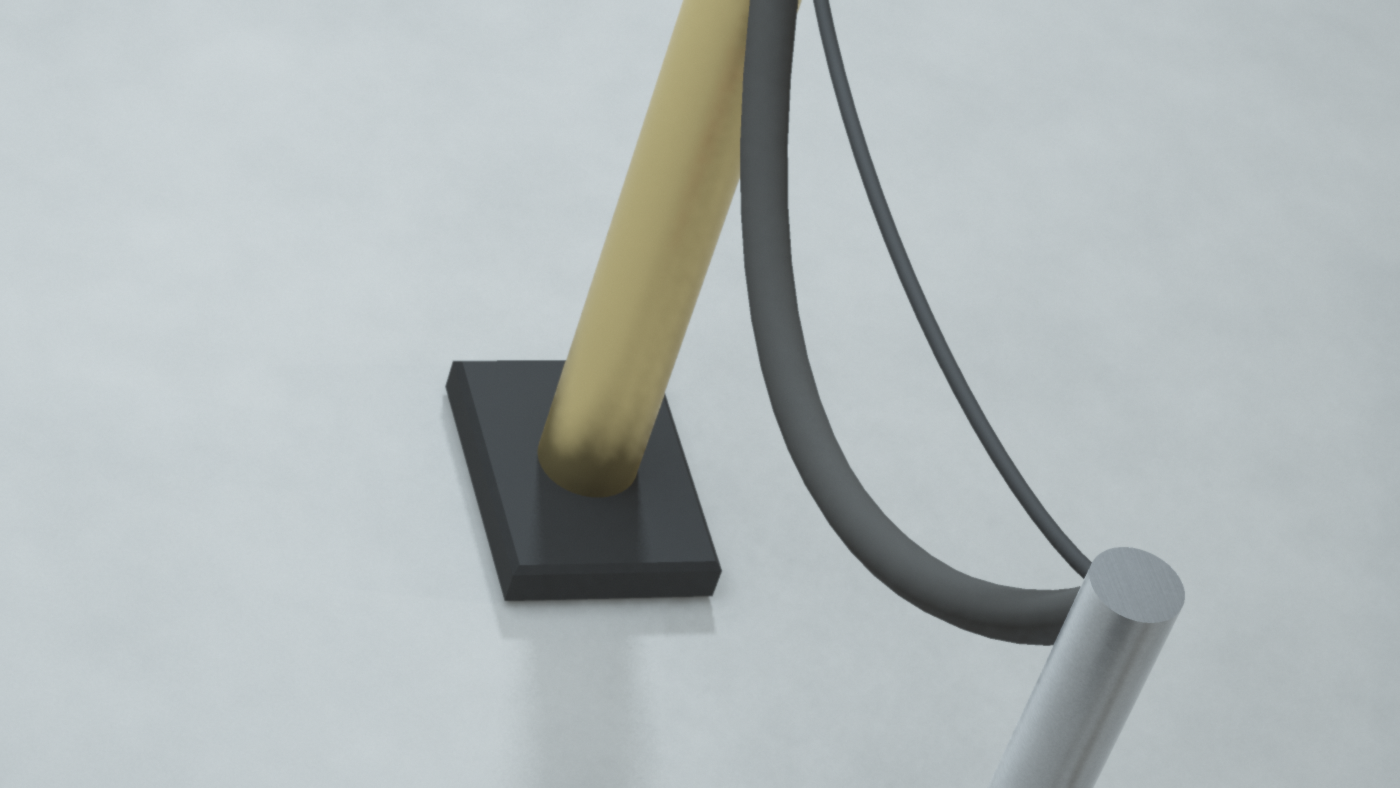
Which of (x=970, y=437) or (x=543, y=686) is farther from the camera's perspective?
(x=970, y=437)

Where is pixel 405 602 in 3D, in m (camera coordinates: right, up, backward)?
(-0.082, -0.058, -1.215)

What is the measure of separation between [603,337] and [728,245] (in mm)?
159

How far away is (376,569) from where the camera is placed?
48.08 inches

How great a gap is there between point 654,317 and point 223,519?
0.136 metres

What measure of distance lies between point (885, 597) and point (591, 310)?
13.2 cm

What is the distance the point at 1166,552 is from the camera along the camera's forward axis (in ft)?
4.282

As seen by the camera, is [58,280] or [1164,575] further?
[58,280]

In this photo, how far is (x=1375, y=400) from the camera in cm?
137.7

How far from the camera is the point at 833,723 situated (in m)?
1.224

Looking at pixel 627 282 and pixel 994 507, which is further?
pixel 994 507

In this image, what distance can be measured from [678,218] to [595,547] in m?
0.112

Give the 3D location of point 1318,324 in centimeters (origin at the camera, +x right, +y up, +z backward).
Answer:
(19.8, 2.2, -139.5)

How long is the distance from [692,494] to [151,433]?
15.5 centimetres

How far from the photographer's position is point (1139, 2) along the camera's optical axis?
1.490 metres

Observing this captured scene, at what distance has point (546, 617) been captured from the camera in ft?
4.018

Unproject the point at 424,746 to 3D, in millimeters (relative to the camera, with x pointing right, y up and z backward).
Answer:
(-74, -95, -1181)

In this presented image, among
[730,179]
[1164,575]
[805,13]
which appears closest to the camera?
[1164,575]

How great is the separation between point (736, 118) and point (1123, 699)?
269 mm

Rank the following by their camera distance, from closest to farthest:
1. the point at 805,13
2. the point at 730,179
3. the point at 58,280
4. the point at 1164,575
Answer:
the point at 1164,575, the point at 730,179, the point at 58,280, the point at 805,13

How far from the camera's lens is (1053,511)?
1305 millimetres

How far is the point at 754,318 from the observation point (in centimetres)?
110.6

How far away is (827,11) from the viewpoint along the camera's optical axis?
107.5 centimetres
